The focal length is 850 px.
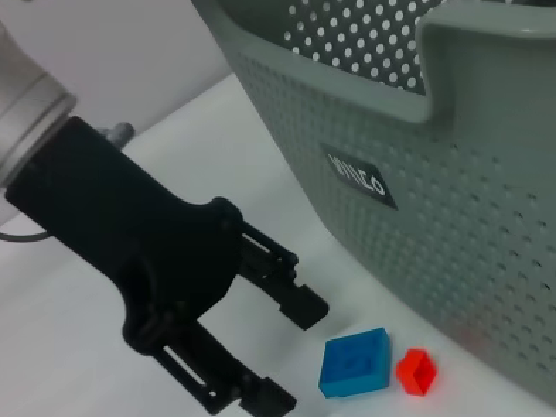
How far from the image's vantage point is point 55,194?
335mm

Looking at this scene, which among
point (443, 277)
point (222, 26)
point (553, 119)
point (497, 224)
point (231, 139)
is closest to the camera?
point (553, 119)

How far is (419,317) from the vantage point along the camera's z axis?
422 mm

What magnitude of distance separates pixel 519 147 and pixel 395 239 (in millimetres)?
138

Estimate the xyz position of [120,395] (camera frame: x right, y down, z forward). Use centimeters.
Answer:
(-8.9, 10.6, 48.9)

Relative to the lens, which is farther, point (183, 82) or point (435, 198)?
point (183, 82)

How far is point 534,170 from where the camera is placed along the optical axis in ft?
0.744

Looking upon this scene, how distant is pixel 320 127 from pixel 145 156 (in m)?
0.404

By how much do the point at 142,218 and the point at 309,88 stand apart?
83 millimetres

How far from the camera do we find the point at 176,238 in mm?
346

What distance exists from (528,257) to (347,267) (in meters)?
0.225

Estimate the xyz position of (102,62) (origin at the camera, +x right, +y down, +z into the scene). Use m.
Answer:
(-0.147, -0.122, 0.747)

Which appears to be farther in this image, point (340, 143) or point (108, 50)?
point (108, 50)

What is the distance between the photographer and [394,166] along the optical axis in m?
0.307

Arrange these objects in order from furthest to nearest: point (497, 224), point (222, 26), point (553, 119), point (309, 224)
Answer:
point (309, 224), point (222, 26), point (497, 224), point (553, 119)

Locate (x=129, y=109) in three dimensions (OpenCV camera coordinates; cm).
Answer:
(-12.9, -8.6, 77.0)

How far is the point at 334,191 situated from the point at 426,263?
7.7cm

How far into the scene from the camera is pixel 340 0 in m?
0.505

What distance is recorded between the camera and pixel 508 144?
8.99 inches

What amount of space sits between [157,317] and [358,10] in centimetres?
24.7

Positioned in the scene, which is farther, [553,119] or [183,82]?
[183,82]

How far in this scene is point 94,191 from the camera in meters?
0.337

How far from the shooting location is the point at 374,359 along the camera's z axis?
1.318ft
